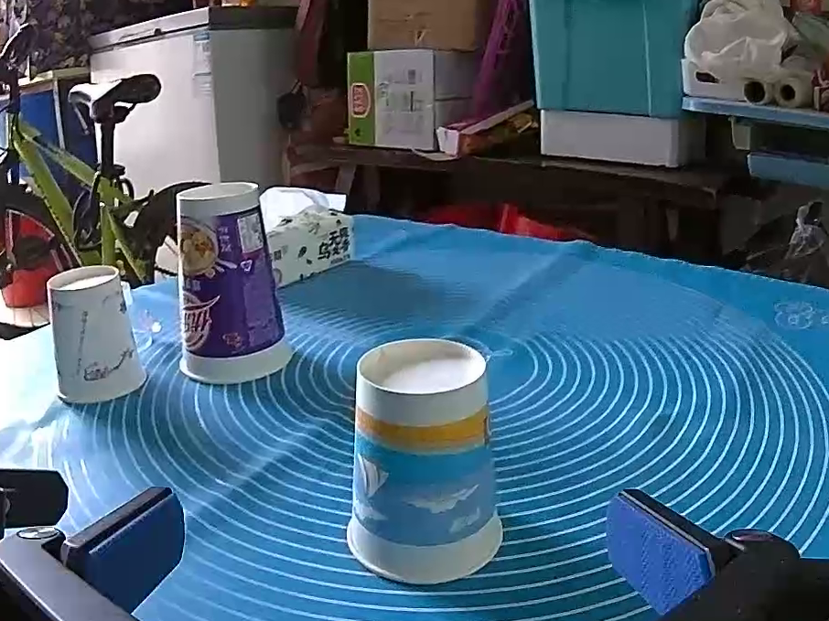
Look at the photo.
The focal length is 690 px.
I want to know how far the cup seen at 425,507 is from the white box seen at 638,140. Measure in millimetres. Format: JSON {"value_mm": 1027}
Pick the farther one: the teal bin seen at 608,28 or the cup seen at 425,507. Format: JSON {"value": "teal bin"}
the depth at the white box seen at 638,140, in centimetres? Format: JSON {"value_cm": 111.4}
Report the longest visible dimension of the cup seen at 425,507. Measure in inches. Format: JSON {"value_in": 4.0}
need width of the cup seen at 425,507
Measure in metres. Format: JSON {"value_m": 0.054}
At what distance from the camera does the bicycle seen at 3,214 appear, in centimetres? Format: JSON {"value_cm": 139.5}
